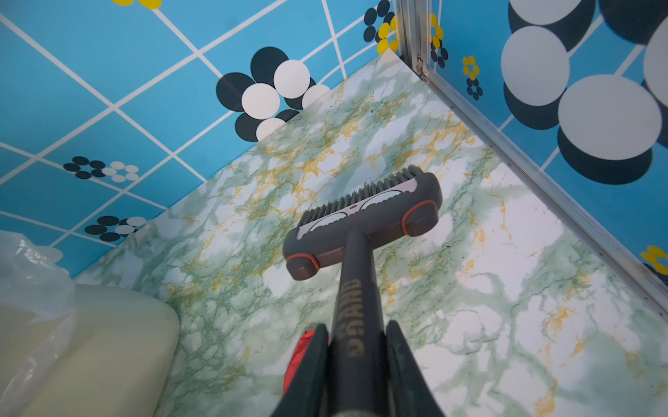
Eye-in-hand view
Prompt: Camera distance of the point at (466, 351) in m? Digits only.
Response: 0.227

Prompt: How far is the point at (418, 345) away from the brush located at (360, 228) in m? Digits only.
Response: 0.157

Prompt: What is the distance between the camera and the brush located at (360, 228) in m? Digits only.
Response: 0.163

